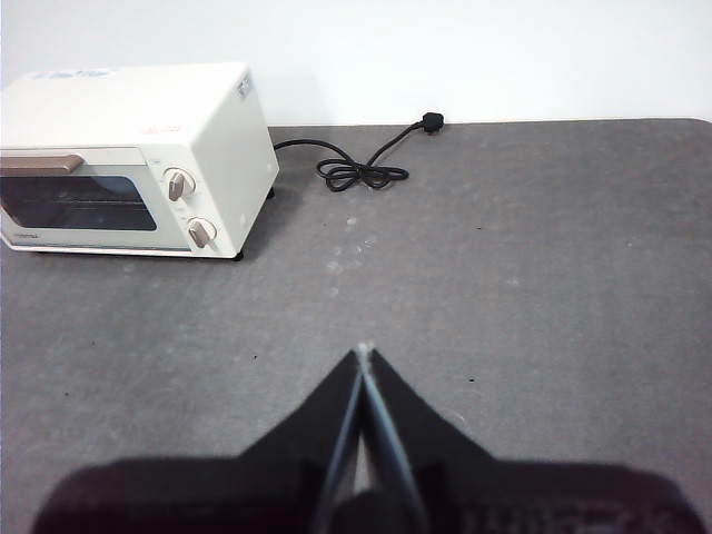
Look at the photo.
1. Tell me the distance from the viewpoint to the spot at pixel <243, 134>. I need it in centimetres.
67.0 centimetres
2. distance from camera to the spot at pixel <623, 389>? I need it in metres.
0.505 metres
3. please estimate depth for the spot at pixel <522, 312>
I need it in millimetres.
587 millimetres
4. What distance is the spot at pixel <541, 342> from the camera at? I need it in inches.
21.8 inches
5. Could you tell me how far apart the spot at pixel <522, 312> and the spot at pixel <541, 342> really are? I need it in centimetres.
4.5 centimetres
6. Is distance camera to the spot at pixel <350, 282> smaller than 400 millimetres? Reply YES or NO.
NO
